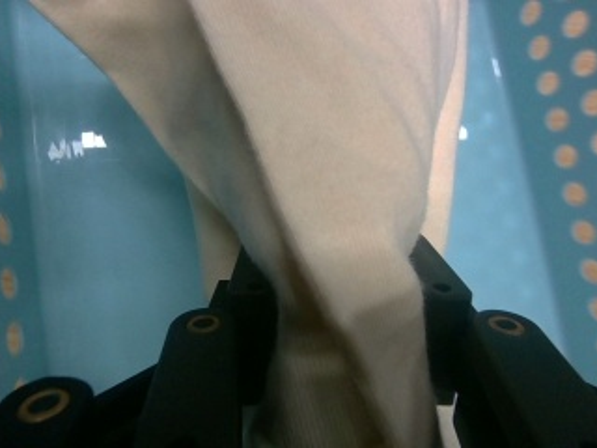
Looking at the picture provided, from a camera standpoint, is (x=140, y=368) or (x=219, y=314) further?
(x=140, y=368)

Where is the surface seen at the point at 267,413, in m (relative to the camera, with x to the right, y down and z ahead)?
(-0.006, 0.035, 0.074)

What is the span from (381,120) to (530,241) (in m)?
0.132

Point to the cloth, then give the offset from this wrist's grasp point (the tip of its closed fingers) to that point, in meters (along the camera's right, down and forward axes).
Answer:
(334,187), offset (-0.001, -0.014, -0.043)

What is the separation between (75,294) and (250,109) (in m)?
0.101

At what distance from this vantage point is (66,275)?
13.3 cm

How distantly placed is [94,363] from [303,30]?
0.397 ft

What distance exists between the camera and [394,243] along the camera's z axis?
0.229 ft

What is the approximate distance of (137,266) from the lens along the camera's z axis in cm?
13.8

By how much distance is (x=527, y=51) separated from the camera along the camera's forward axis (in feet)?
0.551

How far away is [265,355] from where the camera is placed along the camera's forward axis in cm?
7.6

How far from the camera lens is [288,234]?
70mm

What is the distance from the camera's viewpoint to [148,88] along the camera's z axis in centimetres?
9.0

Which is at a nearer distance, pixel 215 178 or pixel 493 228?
pixel 215 178

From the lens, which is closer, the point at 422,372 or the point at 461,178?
the point at 422,372

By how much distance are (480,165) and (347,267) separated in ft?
0.430

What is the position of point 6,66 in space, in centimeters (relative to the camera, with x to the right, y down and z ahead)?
(-9.5, -5.1, 12.8)

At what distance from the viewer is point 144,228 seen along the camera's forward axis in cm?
14.0
